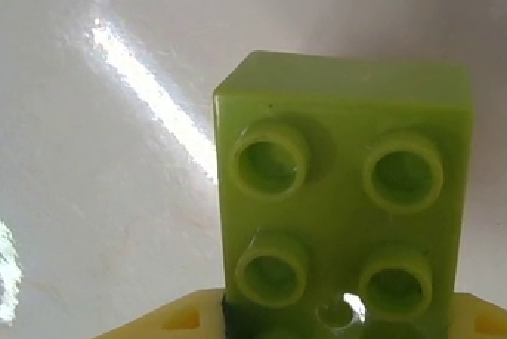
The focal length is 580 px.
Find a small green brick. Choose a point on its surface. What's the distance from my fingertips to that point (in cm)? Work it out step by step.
Where the fingertips would meet: pixel (335, 322), depth ≈ 9.4 cm
Small green brick: pixel (345, 151), depth ≈ 7.2 cm
Forward = object depth − fingertip depth = 7.2 − 9.4 = -2.2 cm
Right of the fingertips ≈ 0.1 cm
Down from the fingertips ≈ -2.9 cm
Total distance = √(forward² + right² + down²) = √((-2.2)² + 0.1² + (-2.9)²) = 3.6 cm
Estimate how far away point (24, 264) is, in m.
0.16
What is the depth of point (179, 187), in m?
0.14
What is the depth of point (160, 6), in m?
0.13
